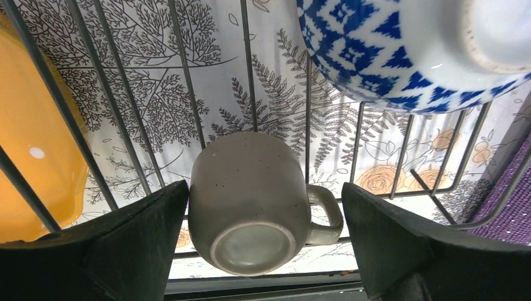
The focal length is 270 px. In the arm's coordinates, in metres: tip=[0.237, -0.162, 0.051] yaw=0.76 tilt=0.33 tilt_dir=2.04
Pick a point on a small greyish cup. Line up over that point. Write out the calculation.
Small greyish cup: at (250, 200)
Where the gripper would land: (262, 187)
Offset right in the image ≈ -0.008 m
Offset up in the image ≈ 0.018 m, after correcting for the viewing angle (in raw pixels, the point is below the landing spot)
Image right, in the arm's axes = (cos(yaw), sin(yaw)) = (cos(0.76), sin(0.76)) = (0.725, 0.689)
Image up, in the arm's axes = (-sin(yaw), cos(yaw)) = (-0.689, 0.725)
Move = offset right · image right + offset up · image up = -0.008 · (0.725, 0.689) + 0.018 · (-0.689, 0.725) = (-0.018, 0.008) m
Target = tip + move = (0.237, -0.162) + (-0.018, 0.008) = (0.219, -0.154) m
Distance to move = √((-0.018)² + 0.008²) = 0.01970 m
Lined up before the move (within 0.02 m)? 0.01970 < 0.02, so yes
